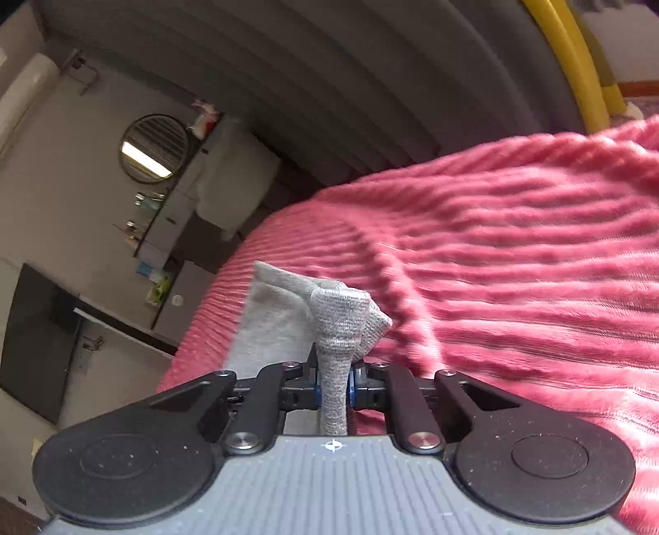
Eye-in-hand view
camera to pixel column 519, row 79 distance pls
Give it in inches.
Depth: 22.1 in.
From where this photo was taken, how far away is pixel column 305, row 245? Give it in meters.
It's 0.390 m away.
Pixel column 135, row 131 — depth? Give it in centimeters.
Somewhere near 151.8 cm.
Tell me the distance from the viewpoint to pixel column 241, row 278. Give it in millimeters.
510 mm.
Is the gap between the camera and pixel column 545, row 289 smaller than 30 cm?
Yes
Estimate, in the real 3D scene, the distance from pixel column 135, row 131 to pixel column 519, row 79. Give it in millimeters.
About 2038 mm.
